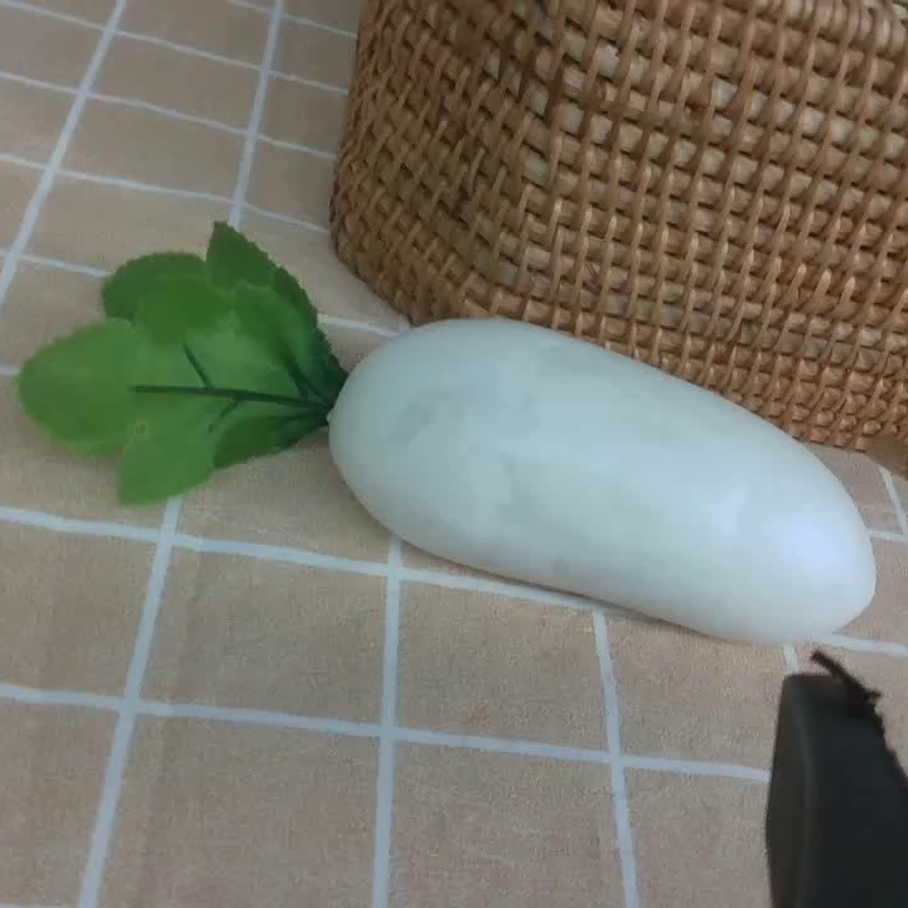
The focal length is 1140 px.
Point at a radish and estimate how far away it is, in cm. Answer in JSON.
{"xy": [597, 479], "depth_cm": 22.3}
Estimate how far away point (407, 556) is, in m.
0.254
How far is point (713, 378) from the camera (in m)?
0.311
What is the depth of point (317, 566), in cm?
24.4
